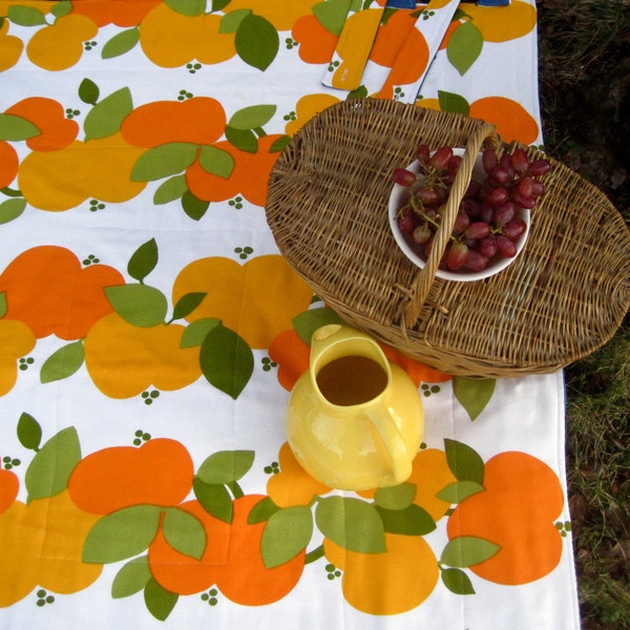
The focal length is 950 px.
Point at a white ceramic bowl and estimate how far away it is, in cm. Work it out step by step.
Pixel: (415, 249)
Opposite edges: (390, 205), (513, 259)
Apparent size = √((513 − 390)² + (259 − 205)²) = 134 px
Real size ≈ 14.2 cm
Distance from the camera = focal length × real size ÷ apparent size = 950 × 14.2 ÷ 134 = 100.7 cm
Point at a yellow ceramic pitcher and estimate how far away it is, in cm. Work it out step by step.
Pixel: (354, 414)
Opposite edges: (333, 323), (373, 487)
Apparent size = √((373 − 333)² + (487 − 323)²) = 169 px
Real size ≈ 17.3 cm
Distance from the camera = focal length × real size ÷ apparent size = 950 × 17.3 ÷ 169 = 97.2 cm
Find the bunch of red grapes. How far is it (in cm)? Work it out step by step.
Pixel: (477, 206)
Opposite edges: (397, 218), (544, 189)
Apparent size = √((544 − 397)² + (218 − 189)²) = 150 px
Real size ≈ 15.4 cm
Distance from the camera = focal length × real size ÷ apparent size = 950 × 15.4 ÷ 150 = 97.5 cm
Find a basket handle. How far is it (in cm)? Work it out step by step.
Pixel: (446, 223)
Opposite edges: (406, 326), (484, 122)
Apparent size = √((484 − 406)² + (326 − 122)²) = 218 px
Real size ≈ 21.4 cm
Distance from the camera = focal length × real size ÷ apparent size = 950 × 21.4 ÷ 218 = 93.3 cm
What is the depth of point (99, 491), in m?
1.106
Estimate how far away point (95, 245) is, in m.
1.234
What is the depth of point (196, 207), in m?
1.248
